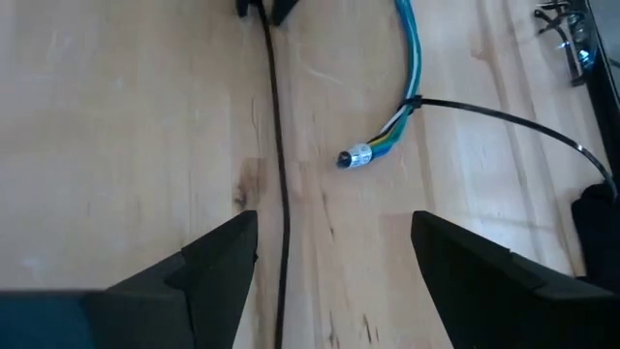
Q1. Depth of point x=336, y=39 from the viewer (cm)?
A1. 20.6cm

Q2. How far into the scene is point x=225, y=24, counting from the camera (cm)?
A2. 16.9cm

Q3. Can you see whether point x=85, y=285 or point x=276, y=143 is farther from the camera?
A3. Point x=276, y=143

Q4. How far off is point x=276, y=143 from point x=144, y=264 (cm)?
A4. 8.3cm

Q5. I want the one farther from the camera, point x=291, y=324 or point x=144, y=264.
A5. Point x=291, y=324

